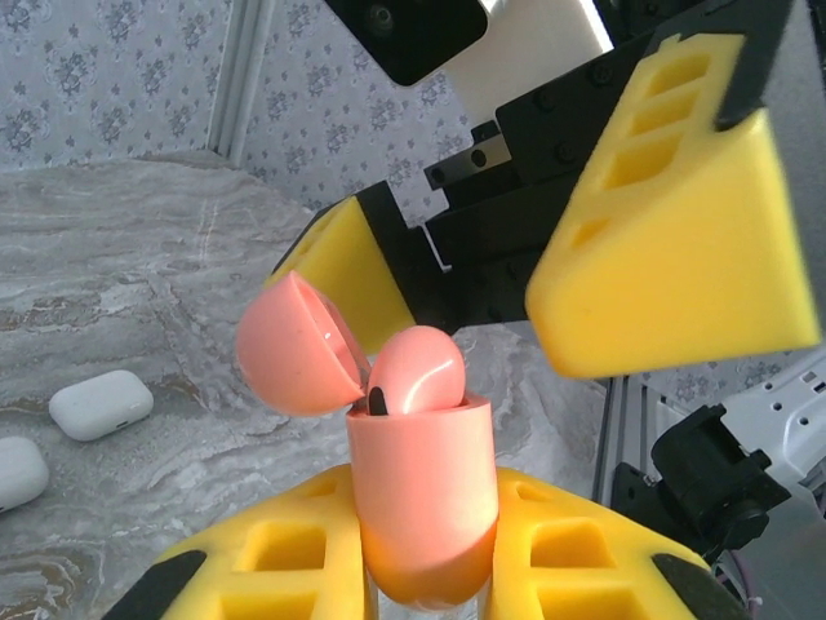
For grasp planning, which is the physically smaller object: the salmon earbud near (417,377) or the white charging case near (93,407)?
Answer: the salmon earbud
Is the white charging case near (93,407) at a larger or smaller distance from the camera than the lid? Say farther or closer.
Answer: farther
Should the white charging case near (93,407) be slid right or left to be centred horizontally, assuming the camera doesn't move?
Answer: right
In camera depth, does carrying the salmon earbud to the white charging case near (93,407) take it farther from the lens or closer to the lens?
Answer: farther
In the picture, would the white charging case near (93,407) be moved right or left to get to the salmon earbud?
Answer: right
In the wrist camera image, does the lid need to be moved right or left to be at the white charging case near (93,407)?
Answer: left
